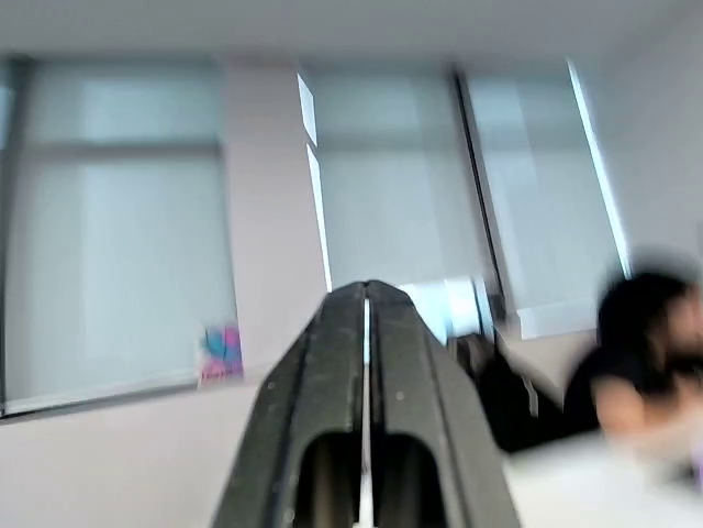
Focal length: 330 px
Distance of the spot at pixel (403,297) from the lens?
8.2 cm
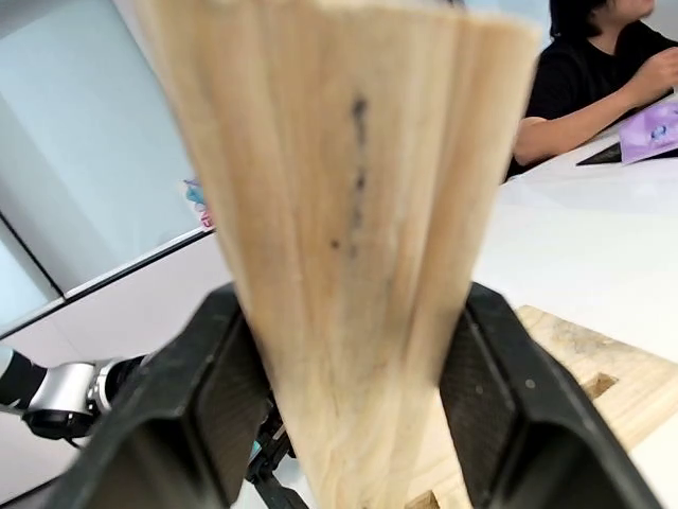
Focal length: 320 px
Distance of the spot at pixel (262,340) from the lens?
6.8 cm
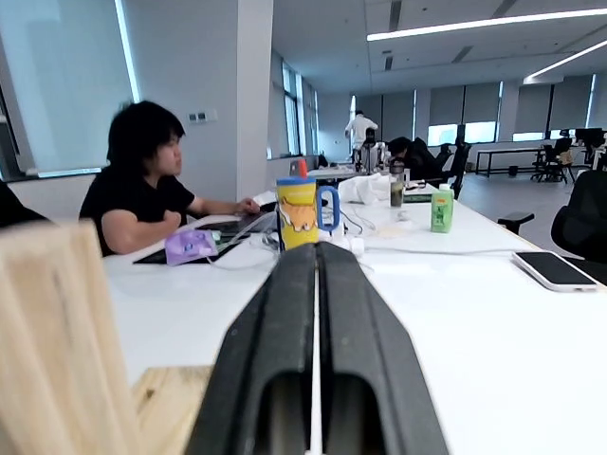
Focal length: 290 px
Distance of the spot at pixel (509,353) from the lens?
35.5 cm
